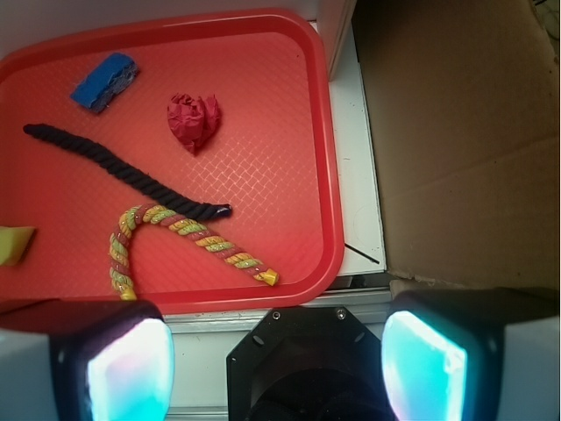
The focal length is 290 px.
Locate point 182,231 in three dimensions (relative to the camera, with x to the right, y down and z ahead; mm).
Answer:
(-85, 17, 292)

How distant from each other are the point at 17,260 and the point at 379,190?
0.399m

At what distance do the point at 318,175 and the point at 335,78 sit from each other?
0.379 feet

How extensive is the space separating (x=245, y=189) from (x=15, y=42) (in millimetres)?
324

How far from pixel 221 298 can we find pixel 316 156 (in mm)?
175

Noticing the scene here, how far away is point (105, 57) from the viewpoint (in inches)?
12.49

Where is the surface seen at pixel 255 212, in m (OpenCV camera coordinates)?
(-0.011, -0.002, 0.301)

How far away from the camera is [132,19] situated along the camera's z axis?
0.302 metres

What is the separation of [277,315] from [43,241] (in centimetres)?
26.5

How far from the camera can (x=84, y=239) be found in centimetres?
30.2

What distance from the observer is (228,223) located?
301mm

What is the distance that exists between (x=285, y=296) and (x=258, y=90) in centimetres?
21.8

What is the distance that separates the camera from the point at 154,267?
11.72 inches

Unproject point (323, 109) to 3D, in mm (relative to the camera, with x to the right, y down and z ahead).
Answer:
(60, -110, 299)

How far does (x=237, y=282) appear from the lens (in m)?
0.295

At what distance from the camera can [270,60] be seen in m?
0.316

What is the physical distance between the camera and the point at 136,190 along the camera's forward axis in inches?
12.01

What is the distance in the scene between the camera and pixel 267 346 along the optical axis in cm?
26.4
